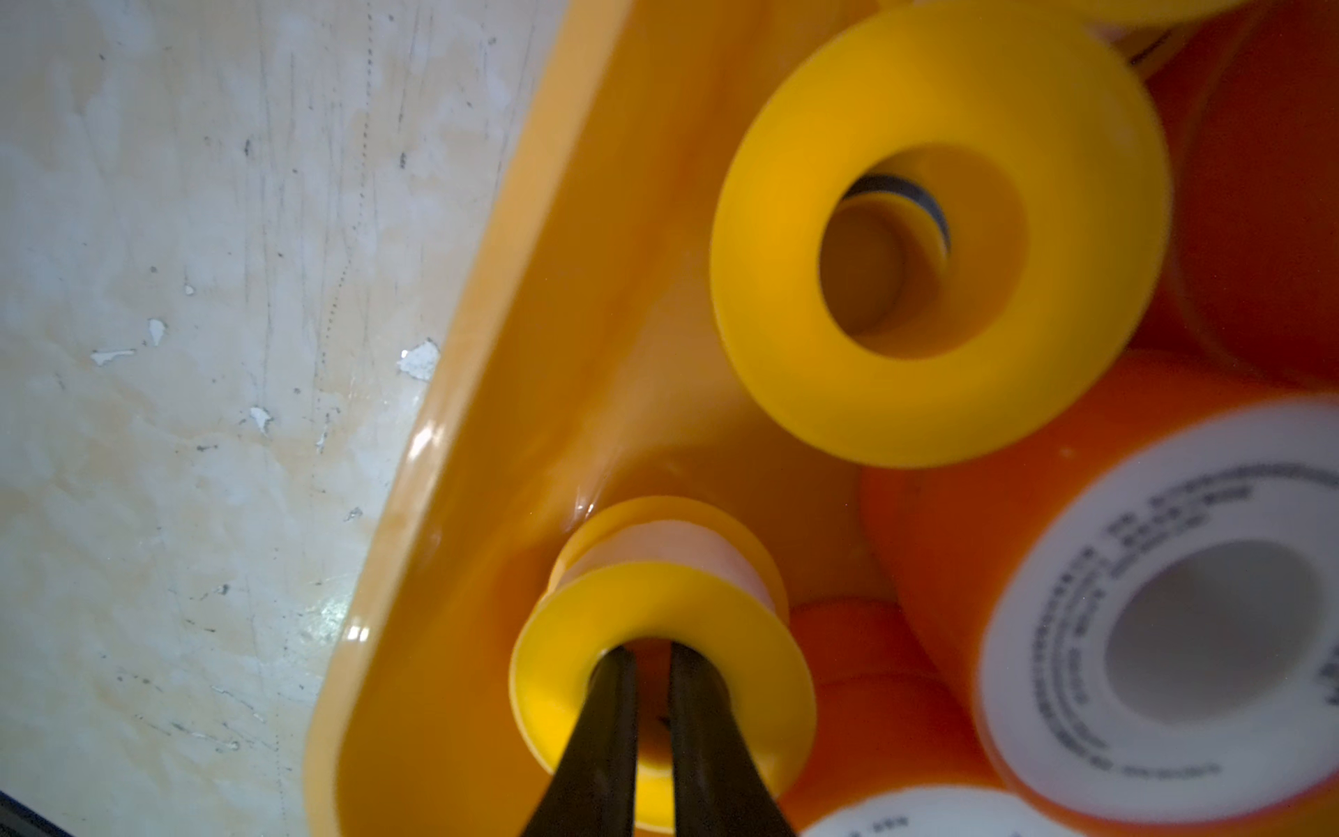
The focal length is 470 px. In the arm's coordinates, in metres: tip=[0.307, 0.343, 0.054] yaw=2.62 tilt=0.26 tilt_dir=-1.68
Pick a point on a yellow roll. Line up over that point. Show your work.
Yellow roll: pixel (964, 97)
Where the gripper would land: (672, 563)
Gap right in the image ≈ 0.042 m
Gap up in the image ≈ 0.094 m
Image right, in the arm's axes = (cos(yaw), sin(yaw)) = (cos(2.62), sin(2.62)) = (-0.867, 0.498)
Image up, in the arm's axes = (-sin(yaw), cos(yaw)) = (-0.498, -0.867)
Move = gap right * image right + gap up * image up = 0.042 * (-0.867, 0.498) + 0.094 * (-0.498, -0.867) = (-0.083, -0.061) m
New position = tip + move = (0.307, 0.343) + (-0.083, -0.061) = (0.224, 0.282) m
Distance to move = sqrt((-0.083)^2 + (-0.061)^2) = 0.103 m
Already lined up (within 0.02 m)? 0.103 >= 0.02, so no
